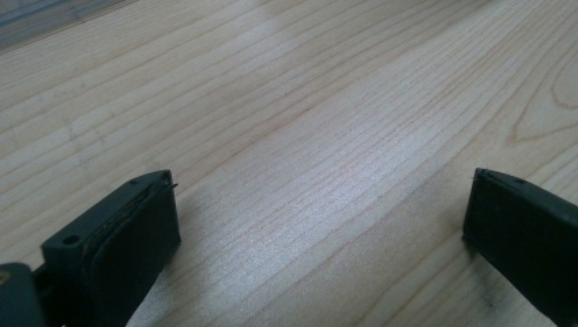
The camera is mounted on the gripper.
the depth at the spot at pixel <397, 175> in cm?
About 10.5 centimetres
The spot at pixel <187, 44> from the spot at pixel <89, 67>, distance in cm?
About 4.4 centimetres
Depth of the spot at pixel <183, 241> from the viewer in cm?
About 9.5 centimetres
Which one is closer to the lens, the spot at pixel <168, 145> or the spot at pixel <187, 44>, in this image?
The spot at pixel <168, 145>
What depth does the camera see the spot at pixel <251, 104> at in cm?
About 11.9 centimetres
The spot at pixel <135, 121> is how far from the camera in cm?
About 11.6 centimetres
